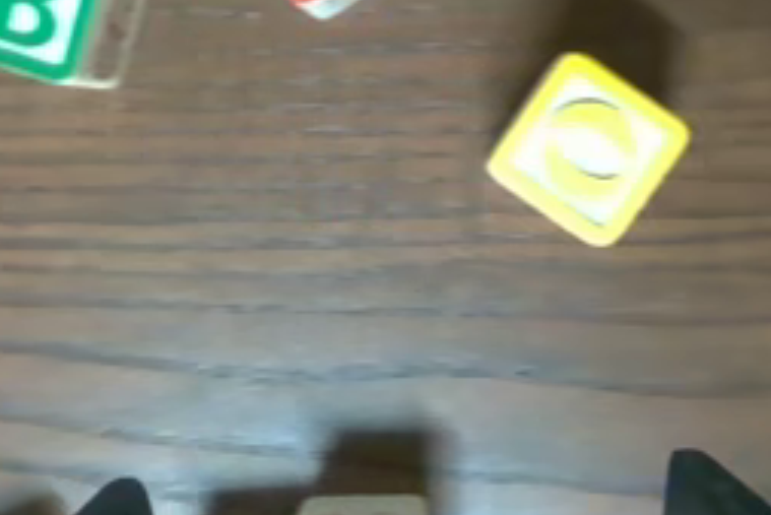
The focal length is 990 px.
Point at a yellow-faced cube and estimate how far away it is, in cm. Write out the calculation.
Position in the image: (592, 144)
Edges: (526, 107), (651, 194)
Size in the image = √((651 − 526)² + (194 − 107)²) = 152 px
Physical size ≈ 3.0 cm
Depth = focal length × physical size / size in the image = 990 × 3.0 / 152 = 19.5 cm
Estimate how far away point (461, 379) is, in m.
0.233
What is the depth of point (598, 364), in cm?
23.0
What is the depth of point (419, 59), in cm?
22.9
